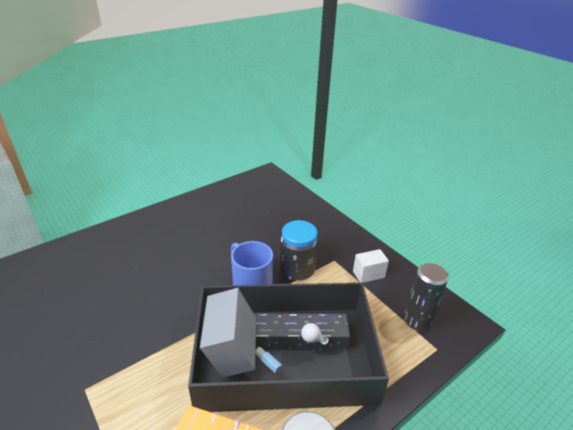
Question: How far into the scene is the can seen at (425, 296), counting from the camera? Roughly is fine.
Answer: 76 centimetres

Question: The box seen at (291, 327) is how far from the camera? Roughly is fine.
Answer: 76 centimetres

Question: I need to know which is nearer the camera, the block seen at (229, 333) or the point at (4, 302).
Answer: The block seen at (229, 333)

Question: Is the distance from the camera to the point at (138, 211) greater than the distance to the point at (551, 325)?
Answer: No

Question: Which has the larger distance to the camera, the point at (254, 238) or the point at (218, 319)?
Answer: The point at (254, 238)

